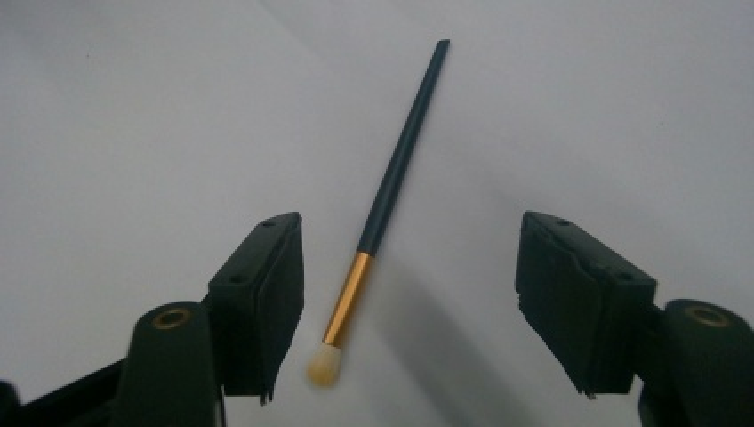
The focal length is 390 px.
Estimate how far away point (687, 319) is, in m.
0.060
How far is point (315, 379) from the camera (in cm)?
13.0
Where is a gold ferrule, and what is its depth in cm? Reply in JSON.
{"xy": [356, 276], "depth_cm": 14.0}
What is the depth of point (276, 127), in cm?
17.4
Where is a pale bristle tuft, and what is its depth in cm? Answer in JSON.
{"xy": [326, 362], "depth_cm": 12.9}
